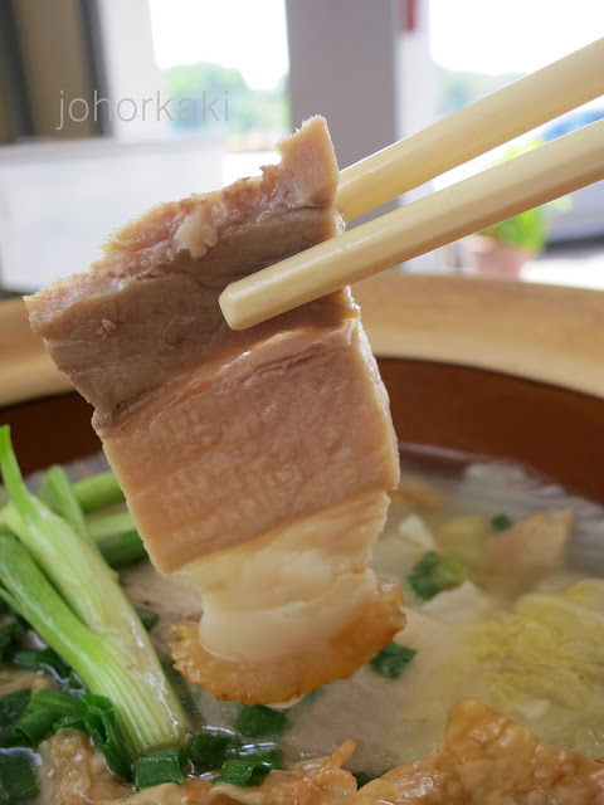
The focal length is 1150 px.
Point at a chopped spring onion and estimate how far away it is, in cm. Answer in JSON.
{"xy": [105, 732], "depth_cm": 15.3}
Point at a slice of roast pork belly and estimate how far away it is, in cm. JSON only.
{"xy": [239, 430], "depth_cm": 14.0}
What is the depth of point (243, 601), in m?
0.15
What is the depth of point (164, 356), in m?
0.14
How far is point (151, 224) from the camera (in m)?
0.13
